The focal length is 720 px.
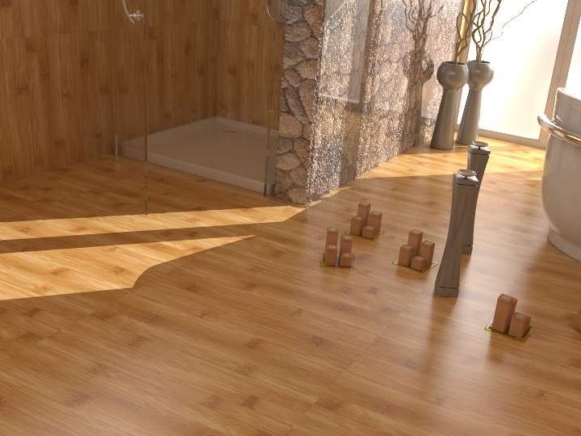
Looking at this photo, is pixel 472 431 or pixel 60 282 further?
pixel 60 282

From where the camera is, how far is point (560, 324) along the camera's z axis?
250 centimetres

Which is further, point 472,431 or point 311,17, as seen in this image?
point 311,17

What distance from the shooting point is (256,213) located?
329 centimetres

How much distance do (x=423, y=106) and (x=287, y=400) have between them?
2.91 m

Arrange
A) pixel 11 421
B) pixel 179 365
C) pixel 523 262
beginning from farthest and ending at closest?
pixel 523 262 → pixel 179 365 → pixel 11 421

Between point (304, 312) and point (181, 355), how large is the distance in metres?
0.48

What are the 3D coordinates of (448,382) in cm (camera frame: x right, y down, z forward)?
(47, 49, 212)

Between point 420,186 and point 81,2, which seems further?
point 420,186

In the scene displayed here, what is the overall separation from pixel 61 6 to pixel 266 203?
133cm

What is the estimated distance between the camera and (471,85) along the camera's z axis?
15.2 feet

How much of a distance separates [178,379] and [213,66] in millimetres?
2925

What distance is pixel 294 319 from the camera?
2.41 meters

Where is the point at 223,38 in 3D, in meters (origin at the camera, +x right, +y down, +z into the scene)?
(-0.42, -1.13, 4.56)

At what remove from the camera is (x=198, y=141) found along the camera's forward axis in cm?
427

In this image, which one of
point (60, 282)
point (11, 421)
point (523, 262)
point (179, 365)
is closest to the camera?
point (11, 421)

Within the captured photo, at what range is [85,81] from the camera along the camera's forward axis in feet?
12.1

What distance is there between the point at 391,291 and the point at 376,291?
62mm

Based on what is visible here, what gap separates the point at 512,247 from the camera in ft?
10.3

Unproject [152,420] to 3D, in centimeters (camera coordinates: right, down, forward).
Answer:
(-36, 53, 187)

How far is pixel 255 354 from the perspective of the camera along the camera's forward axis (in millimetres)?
2192

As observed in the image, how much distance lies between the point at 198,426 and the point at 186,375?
23cm

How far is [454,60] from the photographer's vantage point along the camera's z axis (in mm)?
4399
